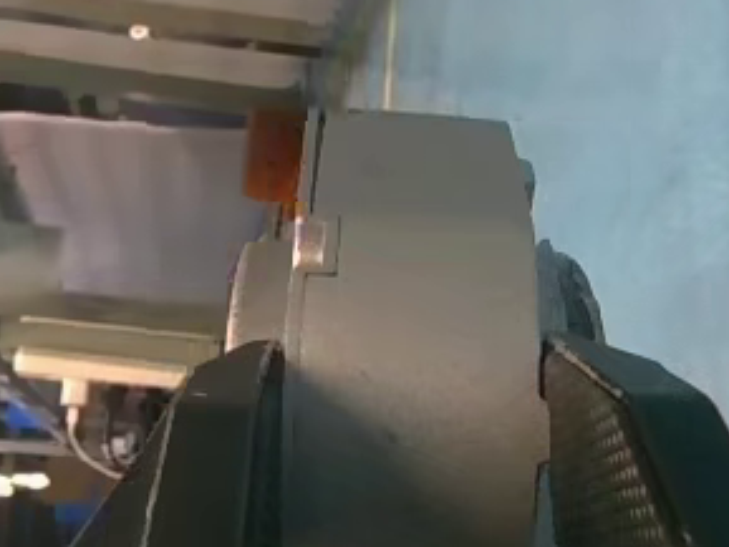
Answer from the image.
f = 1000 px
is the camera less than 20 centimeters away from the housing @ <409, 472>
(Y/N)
Y.
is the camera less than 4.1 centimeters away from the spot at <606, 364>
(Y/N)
N.
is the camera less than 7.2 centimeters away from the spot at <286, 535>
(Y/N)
N.
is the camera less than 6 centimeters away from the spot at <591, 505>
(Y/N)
N.
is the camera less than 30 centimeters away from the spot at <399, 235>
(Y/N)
Y.
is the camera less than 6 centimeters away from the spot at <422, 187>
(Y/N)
N.
